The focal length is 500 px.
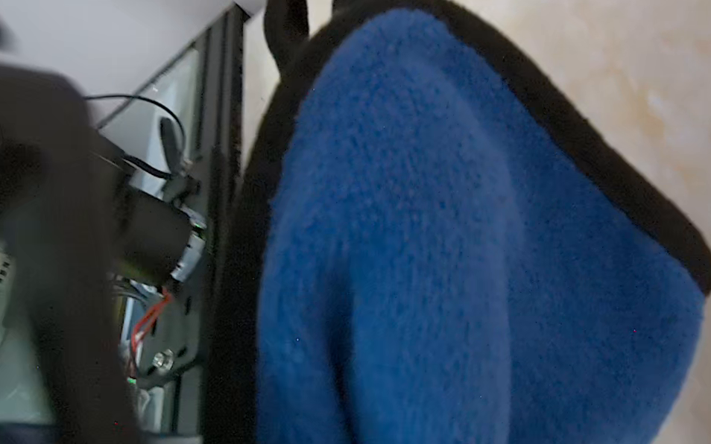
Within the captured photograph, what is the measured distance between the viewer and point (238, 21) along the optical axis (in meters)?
0.61

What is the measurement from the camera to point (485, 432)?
74mm

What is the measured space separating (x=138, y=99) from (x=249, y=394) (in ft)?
2.16

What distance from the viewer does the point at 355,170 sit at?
79 millimetres

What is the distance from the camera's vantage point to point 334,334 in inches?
3.09

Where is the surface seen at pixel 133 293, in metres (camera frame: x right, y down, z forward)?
(-0.178, 0.055, 0.446)

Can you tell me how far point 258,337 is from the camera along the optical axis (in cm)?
8.2

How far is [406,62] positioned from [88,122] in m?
0.05

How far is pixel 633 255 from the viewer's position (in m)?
0.11

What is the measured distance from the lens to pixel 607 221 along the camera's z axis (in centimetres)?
10.9

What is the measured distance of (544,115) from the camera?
3.89 inches

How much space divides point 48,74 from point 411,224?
0.201 feet

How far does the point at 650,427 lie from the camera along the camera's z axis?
110mm

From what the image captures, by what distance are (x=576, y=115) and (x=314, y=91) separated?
0.06 metres

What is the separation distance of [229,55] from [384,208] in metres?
0.54

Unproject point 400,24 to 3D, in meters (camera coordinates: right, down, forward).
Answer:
(0.009, -0.033, 0.090)

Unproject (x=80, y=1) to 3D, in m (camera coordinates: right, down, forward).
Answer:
(-0.299, -0.229, 0.609)

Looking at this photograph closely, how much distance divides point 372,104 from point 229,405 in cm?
5.0
